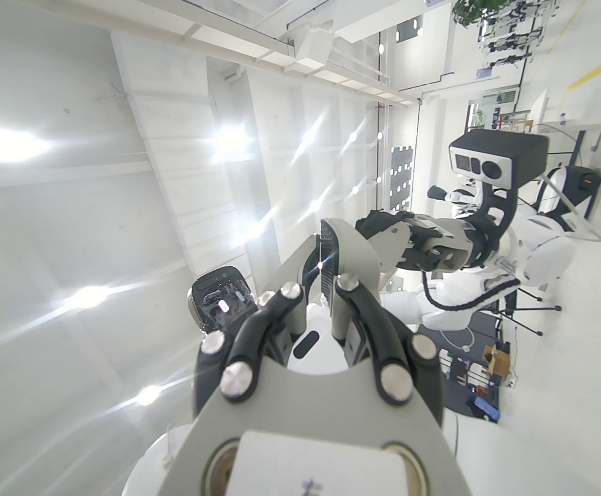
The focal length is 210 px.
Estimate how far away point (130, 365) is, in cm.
392.5
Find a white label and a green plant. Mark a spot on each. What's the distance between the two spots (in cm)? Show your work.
White label: at (272, 464), depth ≈ 4.5 cm
Green plant: at (468, 12), depth ≈ 379.5 cm
Difference in the image plane ≈ 488.2 cm
Depth difference = 379.5 - 4.5 = 375.0 cm
Total distance = √(difference in the image plane² + depth difference²) = √(488.2² + 375.0²) = 615.6 cm
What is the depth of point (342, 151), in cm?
697.0
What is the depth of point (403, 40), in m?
6.134
